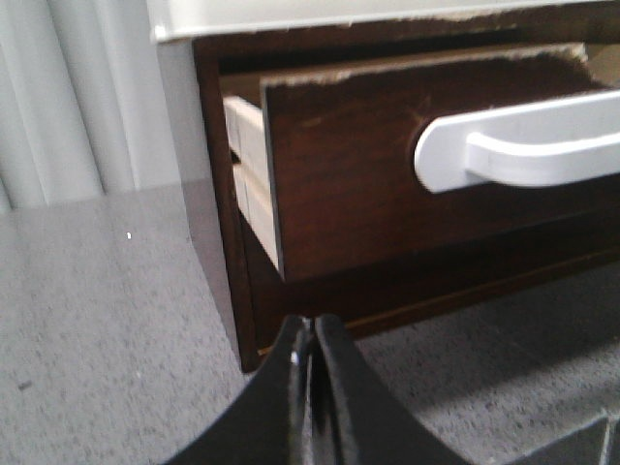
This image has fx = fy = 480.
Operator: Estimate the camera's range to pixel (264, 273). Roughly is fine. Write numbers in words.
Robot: twenty-nine centimetres
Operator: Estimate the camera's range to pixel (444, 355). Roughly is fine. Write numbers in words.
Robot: thirty-two centimetres
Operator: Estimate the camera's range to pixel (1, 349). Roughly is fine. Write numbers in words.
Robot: thirty-six centimetres
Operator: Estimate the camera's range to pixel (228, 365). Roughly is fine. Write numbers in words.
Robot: thirty-two centimetres
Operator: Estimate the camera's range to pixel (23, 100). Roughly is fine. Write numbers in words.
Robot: sixty-four centimetres
